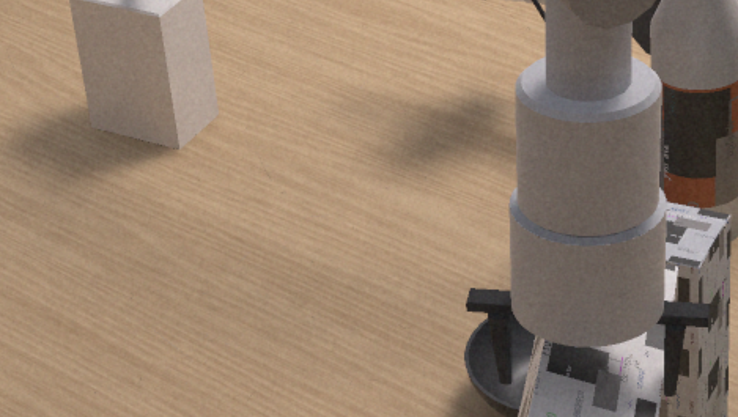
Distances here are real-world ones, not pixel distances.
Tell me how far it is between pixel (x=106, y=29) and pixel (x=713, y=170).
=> Just about 0.55 m.
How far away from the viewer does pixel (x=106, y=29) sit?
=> 1.91 m or so.
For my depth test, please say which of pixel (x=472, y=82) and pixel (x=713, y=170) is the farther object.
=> The more distant is pixel (x=472, y=82).
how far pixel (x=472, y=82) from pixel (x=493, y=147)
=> The distance is about 0.11 m.
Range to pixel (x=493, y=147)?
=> About 1.91 m.
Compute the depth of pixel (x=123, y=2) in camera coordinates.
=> The camera is 1.89 m from pixel (x=123, y=2).
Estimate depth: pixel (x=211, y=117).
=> Approximately 1.98 m.
